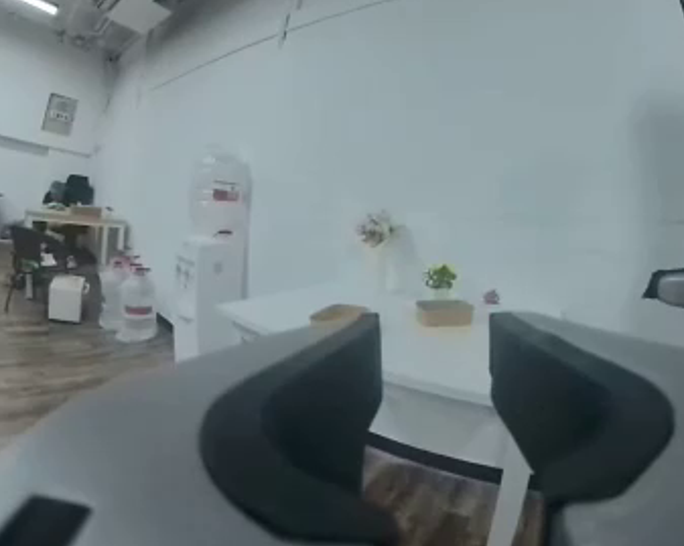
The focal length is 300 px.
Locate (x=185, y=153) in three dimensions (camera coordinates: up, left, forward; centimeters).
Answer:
(85.2, 127.2, 231.5)

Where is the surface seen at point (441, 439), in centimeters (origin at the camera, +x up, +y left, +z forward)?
(-70.3, -36.2, 123.5)

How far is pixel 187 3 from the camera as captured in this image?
101.41 inches

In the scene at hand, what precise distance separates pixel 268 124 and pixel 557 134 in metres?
1.530

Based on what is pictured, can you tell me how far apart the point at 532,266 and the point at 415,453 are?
37.59 inches

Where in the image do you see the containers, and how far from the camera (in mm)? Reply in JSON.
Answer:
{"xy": [445, 311], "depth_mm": 857}

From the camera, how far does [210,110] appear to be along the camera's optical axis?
210.1cm

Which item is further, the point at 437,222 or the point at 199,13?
the point at 199,13

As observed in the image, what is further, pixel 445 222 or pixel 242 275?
pixel 242 275

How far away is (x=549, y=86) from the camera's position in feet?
2.602

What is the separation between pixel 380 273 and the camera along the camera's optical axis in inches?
46.65

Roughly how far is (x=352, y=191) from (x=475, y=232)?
1.937 feet

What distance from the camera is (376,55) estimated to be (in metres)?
1.218

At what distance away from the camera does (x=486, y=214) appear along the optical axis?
1.023 metres

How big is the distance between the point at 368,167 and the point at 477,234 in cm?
56.8

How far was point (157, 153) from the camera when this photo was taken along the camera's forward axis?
268.6cm

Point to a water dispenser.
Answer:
(210, 262)

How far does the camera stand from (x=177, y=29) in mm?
2656
